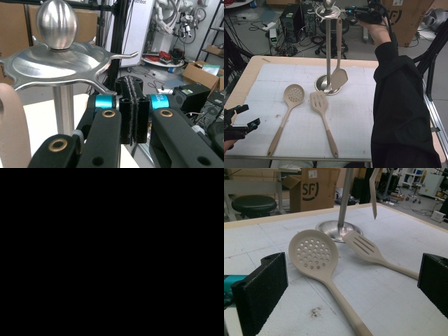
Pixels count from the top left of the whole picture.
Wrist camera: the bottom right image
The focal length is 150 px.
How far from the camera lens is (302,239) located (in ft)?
1.032

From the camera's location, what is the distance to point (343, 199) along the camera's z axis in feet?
1.373

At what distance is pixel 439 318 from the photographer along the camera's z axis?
0.826ft

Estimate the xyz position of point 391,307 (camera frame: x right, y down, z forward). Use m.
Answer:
(0.095, 0.095, 0.259)

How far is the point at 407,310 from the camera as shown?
259 mm

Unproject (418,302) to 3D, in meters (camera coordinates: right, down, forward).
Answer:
(0.152, 0.093, 0.276)

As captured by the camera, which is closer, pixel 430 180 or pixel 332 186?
pixel 332 186

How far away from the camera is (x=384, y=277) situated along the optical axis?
1.055 feet

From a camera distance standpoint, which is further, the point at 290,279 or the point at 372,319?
the point at 290,279

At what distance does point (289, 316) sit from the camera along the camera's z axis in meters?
0.221

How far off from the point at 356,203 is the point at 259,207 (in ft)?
5.865

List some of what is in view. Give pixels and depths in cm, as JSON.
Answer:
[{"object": "beige perforated spoon", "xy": [315, 253], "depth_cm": 31.8}]

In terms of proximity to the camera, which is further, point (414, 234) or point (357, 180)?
point (357, 180)

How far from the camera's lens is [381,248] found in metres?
0.422

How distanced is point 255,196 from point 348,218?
41.41 inches

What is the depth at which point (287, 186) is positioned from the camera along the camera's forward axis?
174.1 cm

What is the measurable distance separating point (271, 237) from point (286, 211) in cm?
193.6

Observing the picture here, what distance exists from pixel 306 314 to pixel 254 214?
1.116 meters
